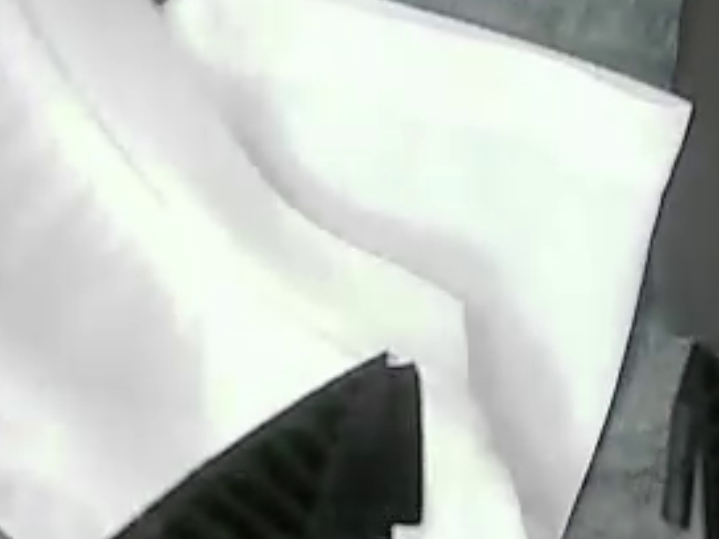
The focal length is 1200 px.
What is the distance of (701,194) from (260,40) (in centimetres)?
8.4

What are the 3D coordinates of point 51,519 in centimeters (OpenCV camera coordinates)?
(-5.7, 4.6, 23.3)

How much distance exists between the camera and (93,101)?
0.217 m

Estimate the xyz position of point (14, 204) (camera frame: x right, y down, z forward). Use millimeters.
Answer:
(-60, -12, 220)

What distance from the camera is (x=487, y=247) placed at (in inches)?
9.01

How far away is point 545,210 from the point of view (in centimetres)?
22.6

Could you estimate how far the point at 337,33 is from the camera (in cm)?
21.9

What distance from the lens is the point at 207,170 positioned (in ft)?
0.725

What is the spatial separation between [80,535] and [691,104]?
0.452 feet

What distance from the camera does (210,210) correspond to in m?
0.221

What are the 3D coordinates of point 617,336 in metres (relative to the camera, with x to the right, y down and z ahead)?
(0.050, 0.013, 0.232)

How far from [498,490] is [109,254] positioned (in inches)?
3.44

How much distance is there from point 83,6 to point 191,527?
0.133 m

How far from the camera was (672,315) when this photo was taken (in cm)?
21.3

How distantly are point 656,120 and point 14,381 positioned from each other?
12.3 centimetres

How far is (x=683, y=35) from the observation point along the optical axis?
0.672 feet

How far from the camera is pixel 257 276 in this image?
22.5 cm
